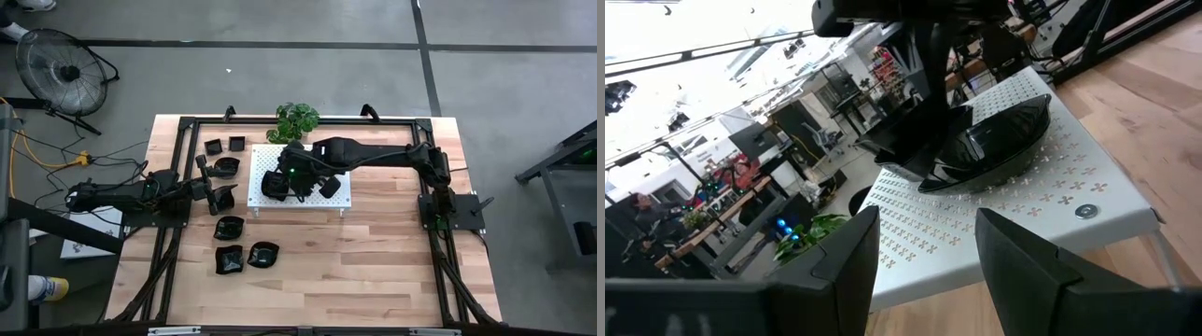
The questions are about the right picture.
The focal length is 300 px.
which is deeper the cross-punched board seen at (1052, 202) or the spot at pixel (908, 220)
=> The spot at pixel (908, 220).
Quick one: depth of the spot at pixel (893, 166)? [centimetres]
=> Roughly 27cm.
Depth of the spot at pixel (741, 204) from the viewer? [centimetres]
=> Roughly 310cm.
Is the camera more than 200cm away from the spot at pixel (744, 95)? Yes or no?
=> Yes.
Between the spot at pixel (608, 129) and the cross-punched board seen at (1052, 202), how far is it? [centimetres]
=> Roughly 479cm.
